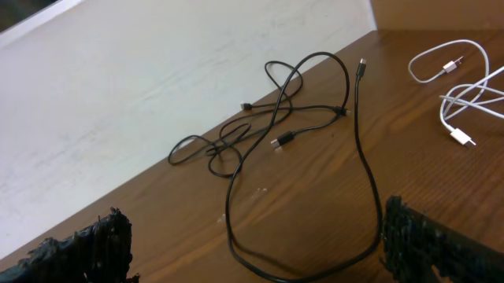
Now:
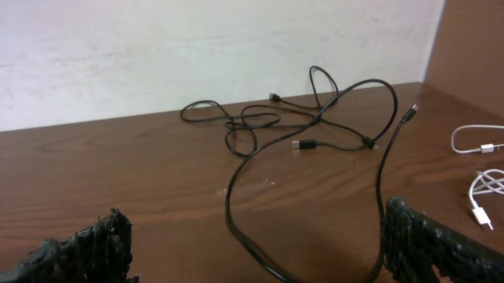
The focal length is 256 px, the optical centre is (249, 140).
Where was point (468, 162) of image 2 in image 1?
[438, 87]
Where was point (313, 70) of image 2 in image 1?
[269, 66]
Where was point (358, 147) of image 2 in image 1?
[333, 119]
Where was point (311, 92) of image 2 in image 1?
[276, 87]
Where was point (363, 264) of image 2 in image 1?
[365, 232]
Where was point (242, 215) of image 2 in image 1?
[245, 231]
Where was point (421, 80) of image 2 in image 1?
[375, 28]
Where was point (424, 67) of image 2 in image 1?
[370, 15]
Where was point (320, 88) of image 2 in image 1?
[282, 80]
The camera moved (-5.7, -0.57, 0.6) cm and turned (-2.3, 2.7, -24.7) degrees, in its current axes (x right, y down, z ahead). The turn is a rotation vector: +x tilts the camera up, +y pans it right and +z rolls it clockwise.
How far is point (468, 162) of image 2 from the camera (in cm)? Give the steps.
In image 1: (438, 87)
Lens distortion: small
Without the rotation = (438, 87) rotated by (2.3, -2.7, 24.7) degrees = (427, 158)
Disparity in x = 427 - 468 = -41 px
Pixels from centre = 427 - 249 = 178 px
Depth = (focal length · move right - pixels from centre · move ahead) / disparity = (256 · (-5.7) - 178 · 0.6) / (-41) = (-1459.2 - 106.8) / (-41) = -1566 / (-41) = 38.2 cm
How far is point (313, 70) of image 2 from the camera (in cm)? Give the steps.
In image 1: (269, 66)
Lens distortion: small
Without the rotation = (269, 66) rotated by (2.3, -2.7, 24.7) degrees = (289, 68)
Disparity in x = 289 - 313 = -24 px
Pixels from centre = 289 - 249 = 40 px
Depth = (focal length · move right - pixels from centre · move ahead) / disparity = (256 · (-5.7) - 40 · 0.6) / (-24) = (-1459.2 - 24) / (-24) = -1483.2 / (-24) = 61.8 cm
